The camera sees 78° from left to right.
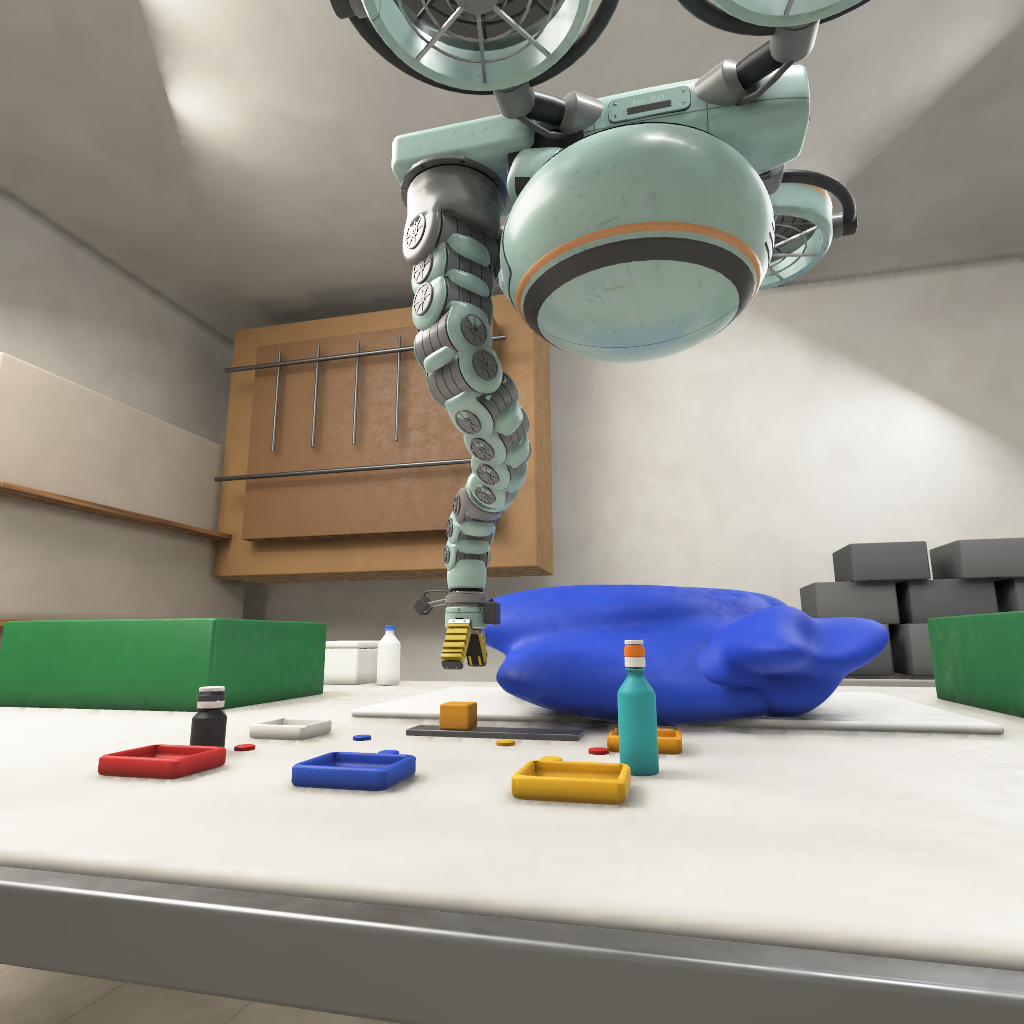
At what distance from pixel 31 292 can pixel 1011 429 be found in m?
4.496

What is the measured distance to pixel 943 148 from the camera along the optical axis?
8.018ft

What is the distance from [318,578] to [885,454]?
9.631 feet

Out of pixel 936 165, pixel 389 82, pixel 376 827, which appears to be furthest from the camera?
pixel 936 165

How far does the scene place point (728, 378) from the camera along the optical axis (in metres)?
3.375

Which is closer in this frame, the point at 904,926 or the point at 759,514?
the point at 904,926

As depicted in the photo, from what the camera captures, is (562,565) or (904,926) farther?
(562,565)

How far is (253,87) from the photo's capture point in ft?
7.091

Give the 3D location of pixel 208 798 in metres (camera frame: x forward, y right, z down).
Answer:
(0.619, -0.297, 0.280)

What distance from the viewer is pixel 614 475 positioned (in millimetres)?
3424

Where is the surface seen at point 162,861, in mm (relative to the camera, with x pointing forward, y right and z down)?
(448, -247, 247)

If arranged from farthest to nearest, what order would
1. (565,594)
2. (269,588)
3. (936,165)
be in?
(269,588) → (936,165) → (565,594)

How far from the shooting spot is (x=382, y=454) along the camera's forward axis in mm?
3033

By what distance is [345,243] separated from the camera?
9.888ft

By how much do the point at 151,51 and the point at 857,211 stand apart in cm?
279.5

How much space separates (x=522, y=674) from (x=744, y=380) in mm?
2755

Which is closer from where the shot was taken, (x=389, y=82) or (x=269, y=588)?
(x=389, y=82)

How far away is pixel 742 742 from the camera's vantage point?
939 millimetres

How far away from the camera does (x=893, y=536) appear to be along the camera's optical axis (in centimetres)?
303.8

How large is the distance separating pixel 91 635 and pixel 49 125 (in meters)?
2.031

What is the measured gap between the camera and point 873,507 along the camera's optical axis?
10.116ft

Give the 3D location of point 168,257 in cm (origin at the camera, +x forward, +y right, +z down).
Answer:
(311.8, -169.0, -125.2)

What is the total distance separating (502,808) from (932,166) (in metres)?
3.071
